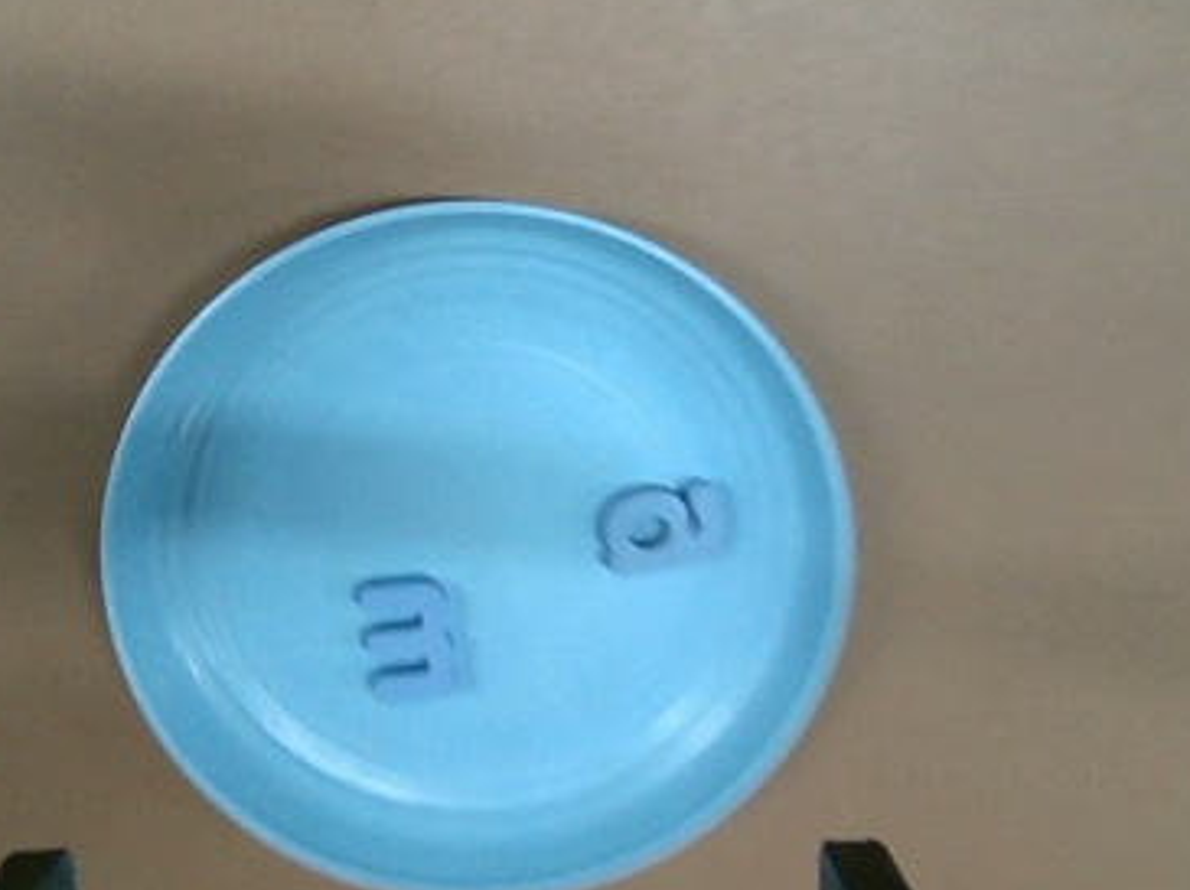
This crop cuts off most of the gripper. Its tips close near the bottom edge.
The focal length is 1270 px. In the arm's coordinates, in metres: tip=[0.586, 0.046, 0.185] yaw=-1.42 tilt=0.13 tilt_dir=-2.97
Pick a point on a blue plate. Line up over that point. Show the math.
Blue plate: at (220, 464)
Spot straight below the gripper: (486, 459)
Offset right in the image ≈ -0.071 m
Offset up in the image ≈ 0.002 m
Image right, in the arm's axes = (cos(yaw), sin(yaw)) = (cos(-1.42), sin(-1.42)) = (0.150, -0.989)
Image up, in the arm's axes = (-sin(yaw), cos(yaw)) = (0.989, 0.150)
Move = offset right · image right + offset up · image up = -0.071 · (0.150, -0.989) + 0.002 · (0.989, 0.150) = (-0.009, 0.071) m
Goal = tip + move = (0.586, 0.046) + (-0.009, 0.071) = (0.577, 0.117) m
Length of the move = √((-0.009)² + 0.071²) = 0.072 m
Lined up before moving (within 0.02 m)? 0.072 ≥ 0.02, so no
